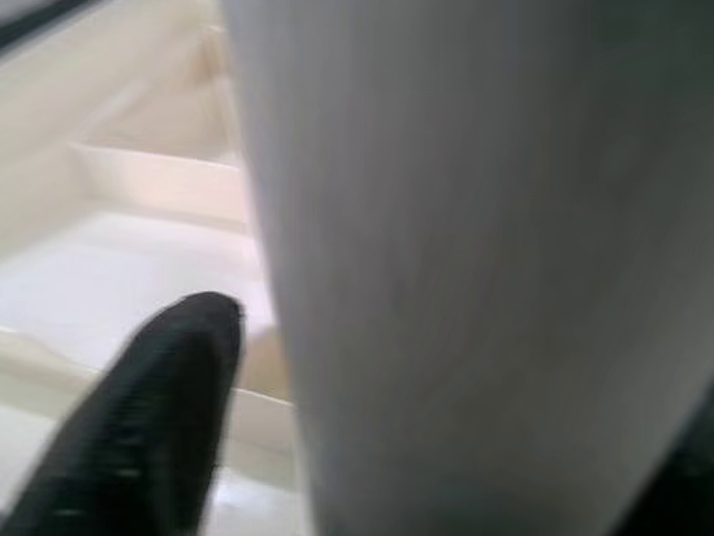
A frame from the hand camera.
Measured from the camera, the closer of the spot at x=194, y=331 and the spot at x=387, y=317 is the spot at x=387, y=317.
Of the spot at x=423, y=283 and the spot at x=194, y=456, the lower depth value goes to the spot at x=423, y=283.
The segment joining the spot at x=93, y=402 and the spot at x=502, y=215 has a length of 0.05 m.
